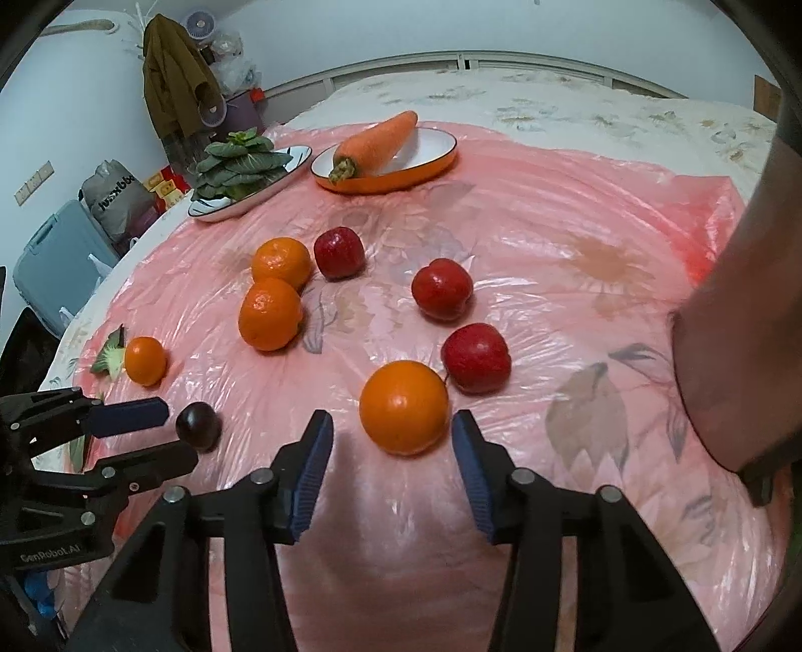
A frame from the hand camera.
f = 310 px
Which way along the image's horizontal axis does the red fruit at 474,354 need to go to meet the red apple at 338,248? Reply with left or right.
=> Left
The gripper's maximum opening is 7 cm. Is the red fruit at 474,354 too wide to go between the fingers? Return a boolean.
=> False
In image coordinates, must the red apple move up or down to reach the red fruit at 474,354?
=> Down
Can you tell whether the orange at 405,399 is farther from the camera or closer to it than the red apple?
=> Closer
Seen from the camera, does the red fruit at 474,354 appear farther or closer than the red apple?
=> Closer
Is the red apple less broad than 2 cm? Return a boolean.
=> False
